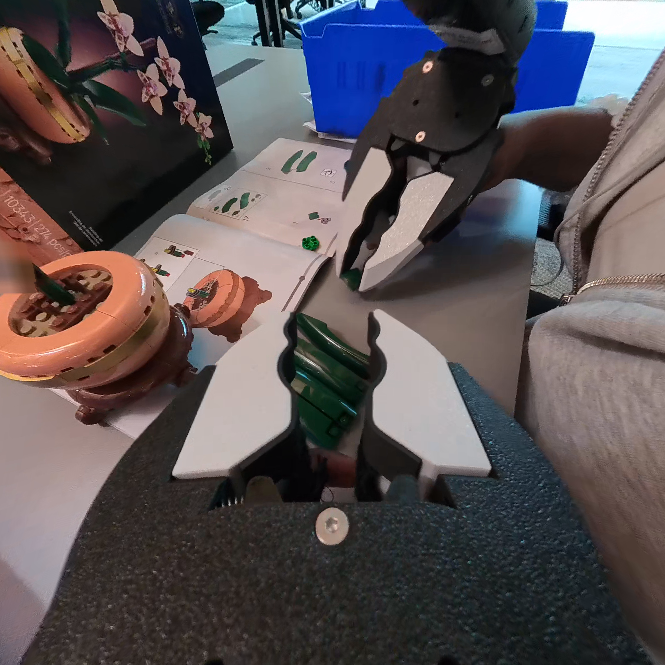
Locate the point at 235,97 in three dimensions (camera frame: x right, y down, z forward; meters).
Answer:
(-0.173, -0.417, 0.495)

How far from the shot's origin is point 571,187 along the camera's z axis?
23.2 centimetres

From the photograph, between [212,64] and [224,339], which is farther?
[212,64]

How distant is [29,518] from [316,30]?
0.518 metres

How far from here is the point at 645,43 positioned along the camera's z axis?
2509 millimetres

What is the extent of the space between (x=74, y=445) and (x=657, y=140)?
366 mm

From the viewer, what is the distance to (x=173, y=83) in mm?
283

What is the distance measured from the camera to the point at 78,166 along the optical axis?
0.766ft

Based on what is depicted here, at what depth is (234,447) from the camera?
0.068 meters

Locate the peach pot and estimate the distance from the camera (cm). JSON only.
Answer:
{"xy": [81, 327], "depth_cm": 13.2}

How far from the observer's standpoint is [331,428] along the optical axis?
16.6 cm

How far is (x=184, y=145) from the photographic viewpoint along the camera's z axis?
0.315m

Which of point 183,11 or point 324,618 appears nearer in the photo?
point 324,618

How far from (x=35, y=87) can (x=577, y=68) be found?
1.464ft

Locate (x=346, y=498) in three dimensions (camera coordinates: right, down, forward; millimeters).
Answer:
(8, 92, 154)

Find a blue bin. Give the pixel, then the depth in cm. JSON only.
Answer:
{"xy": [360, 72], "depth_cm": 31.3}

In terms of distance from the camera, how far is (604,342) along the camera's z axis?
132mm

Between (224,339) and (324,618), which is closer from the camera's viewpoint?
(324,618)
